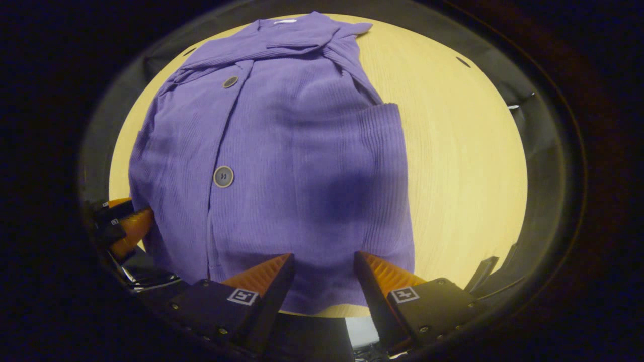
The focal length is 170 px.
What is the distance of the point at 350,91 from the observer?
0.408 feet

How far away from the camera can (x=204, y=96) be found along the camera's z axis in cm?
12.8

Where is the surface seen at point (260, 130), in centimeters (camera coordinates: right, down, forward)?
(-5.4, -5.4, 12.5)

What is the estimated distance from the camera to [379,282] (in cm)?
8.2

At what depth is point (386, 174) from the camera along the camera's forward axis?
11.4 cm

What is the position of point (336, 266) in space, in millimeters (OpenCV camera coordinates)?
(12, 79, 122)

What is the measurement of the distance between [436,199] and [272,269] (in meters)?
0.162

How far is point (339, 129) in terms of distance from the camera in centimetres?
12.3

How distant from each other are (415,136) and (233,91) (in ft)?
0.653

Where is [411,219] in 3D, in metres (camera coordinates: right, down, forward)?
(0.082, 0.036, 0.129)

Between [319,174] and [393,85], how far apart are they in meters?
0.154

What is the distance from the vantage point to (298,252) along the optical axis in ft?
0.396

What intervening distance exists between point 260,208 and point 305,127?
84mm

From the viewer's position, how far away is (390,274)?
8.9 cm

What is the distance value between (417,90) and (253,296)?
10.66 inches

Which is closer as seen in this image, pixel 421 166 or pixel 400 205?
pixel 400 205

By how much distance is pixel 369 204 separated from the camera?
0.388 feet

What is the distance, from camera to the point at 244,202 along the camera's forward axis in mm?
121

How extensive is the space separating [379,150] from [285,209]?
0.090 metres
